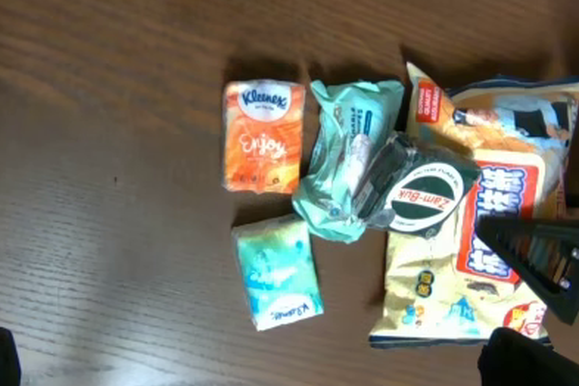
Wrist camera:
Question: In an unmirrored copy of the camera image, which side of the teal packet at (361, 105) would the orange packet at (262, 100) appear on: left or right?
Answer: left

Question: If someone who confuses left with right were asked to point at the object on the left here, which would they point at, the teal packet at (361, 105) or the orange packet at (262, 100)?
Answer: the teal packet

